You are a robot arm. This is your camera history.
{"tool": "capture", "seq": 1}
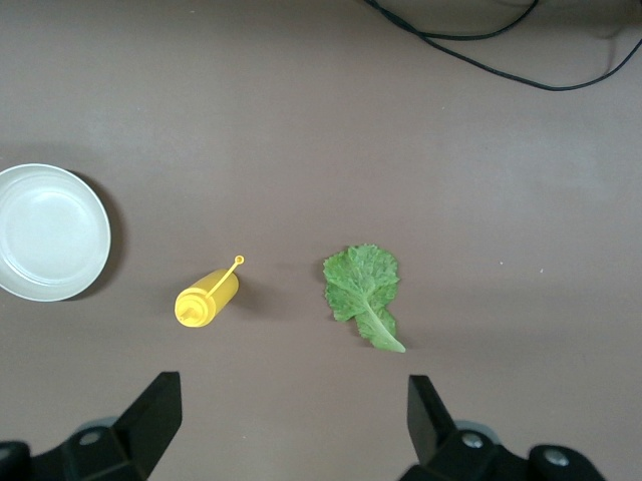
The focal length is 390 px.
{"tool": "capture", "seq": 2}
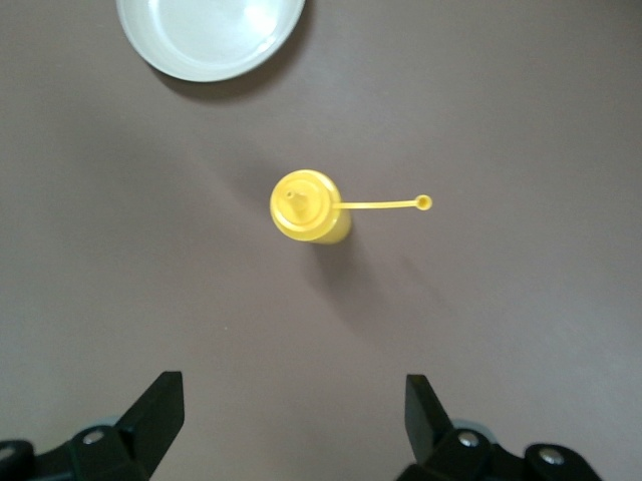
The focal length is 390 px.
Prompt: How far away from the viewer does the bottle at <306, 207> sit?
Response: 0.243 m

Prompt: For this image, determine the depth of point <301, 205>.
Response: 0.243 m

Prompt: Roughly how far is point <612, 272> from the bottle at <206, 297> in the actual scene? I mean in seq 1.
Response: 0.602 m

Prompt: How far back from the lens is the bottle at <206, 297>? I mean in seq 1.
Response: 0.444 m

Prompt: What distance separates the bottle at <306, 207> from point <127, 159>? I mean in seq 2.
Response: 0.281 m

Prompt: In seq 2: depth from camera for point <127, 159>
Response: 0.424 m

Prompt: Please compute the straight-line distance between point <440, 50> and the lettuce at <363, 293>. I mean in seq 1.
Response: 0.368 m

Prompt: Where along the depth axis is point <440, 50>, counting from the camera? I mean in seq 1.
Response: 0.554 m

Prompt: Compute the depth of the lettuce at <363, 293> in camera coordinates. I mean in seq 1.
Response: 0.569 m

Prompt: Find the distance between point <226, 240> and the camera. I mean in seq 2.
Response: 0.410 m

